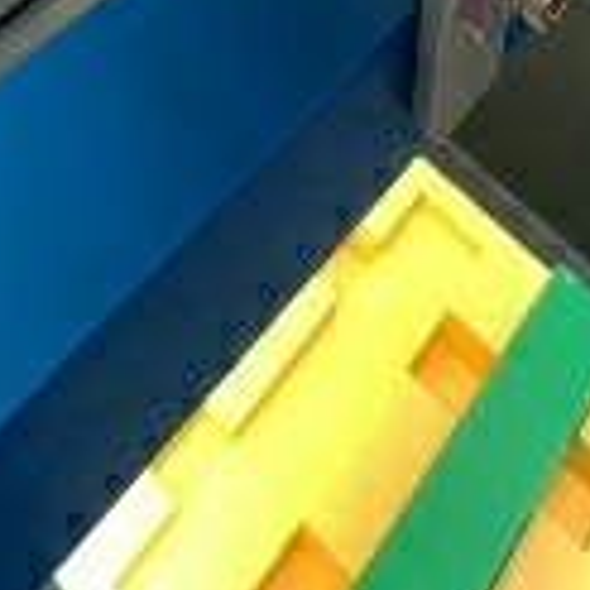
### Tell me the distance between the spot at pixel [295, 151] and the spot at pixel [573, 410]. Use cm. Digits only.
22.7

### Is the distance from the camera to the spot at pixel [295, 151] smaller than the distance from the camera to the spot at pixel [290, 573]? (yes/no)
yes

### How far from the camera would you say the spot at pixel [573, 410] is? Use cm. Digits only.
30.9

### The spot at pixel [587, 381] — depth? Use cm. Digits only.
31.5

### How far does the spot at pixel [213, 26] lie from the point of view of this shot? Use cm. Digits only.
12.7

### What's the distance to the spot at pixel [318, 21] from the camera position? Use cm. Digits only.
12.7

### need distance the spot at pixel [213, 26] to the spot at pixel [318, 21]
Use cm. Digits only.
1.8

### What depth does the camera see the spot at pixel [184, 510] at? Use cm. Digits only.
32.6

